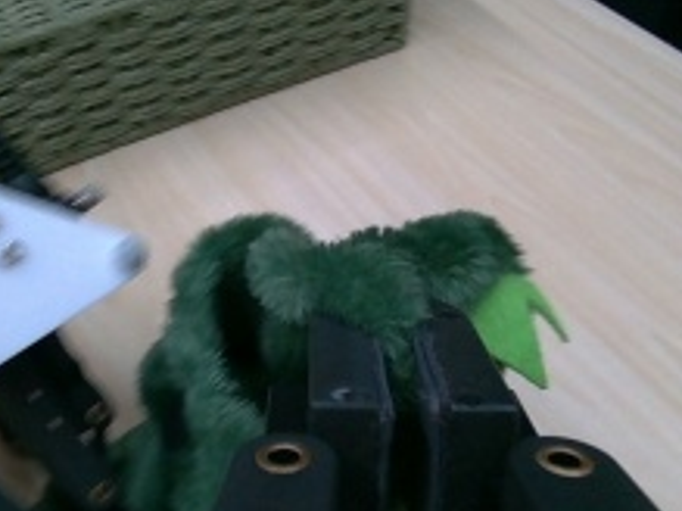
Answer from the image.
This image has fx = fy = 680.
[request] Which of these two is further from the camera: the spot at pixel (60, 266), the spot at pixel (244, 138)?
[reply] spot at pixel (244, 138)
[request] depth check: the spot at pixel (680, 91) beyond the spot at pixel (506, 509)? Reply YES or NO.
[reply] YES
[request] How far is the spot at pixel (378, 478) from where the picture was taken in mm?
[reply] 78
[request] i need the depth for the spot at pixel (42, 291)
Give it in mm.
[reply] 140
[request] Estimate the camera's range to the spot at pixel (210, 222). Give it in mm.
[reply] 326
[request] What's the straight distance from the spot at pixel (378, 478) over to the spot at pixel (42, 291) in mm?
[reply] 94
